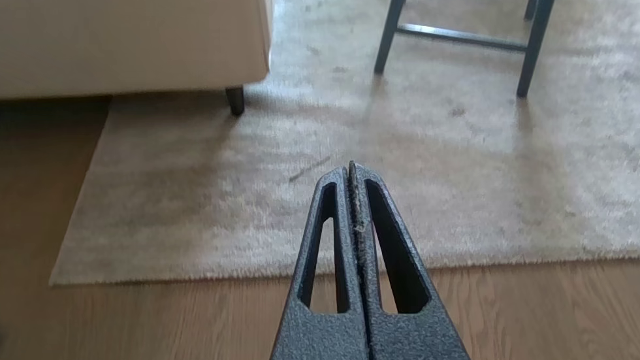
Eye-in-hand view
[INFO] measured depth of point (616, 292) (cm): 77
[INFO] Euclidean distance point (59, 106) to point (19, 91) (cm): 21
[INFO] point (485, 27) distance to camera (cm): 128
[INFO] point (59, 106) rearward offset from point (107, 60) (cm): 25
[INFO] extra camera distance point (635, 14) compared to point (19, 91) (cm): 41
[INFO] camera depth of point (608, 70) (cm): 115
